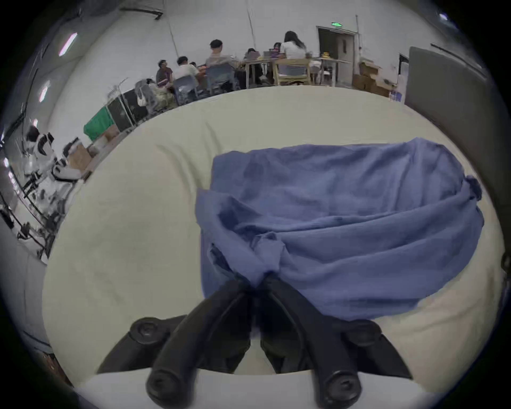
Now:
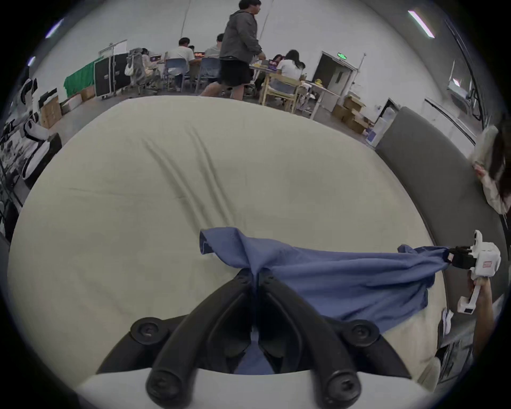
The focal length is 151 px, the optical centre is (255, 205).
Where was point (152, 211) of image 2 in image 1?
[160, 197]
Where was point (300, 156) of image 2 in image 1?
[318, 114]
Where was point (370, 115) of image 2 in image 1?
[390, 76]
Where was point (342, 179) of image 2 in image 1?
[373, 128]
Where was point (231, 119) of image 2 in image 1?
[240, 105]
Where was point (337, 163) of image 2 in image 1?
[364, 115]
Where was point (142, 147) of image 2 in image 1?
[157, 151]
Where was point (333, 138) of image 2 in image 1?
[354, 97]
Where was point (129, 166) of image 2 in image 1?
[145, 168]
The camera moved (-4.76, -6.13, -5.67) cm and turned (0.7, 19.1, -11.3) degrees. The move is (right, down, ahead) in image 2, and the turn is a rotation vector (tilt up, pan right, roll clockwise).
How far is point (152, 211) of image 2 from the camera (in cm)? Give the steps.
Same point in image 1: (160, 197)
Lens distortion: too large to triangulate
Depth ≈ 21.9 cm
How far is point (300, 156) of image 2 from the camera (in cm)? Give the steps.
Same point in image 1: (318, 114)
Lens distortion: too large to triangulate
Depth ≈ 45.0 cm
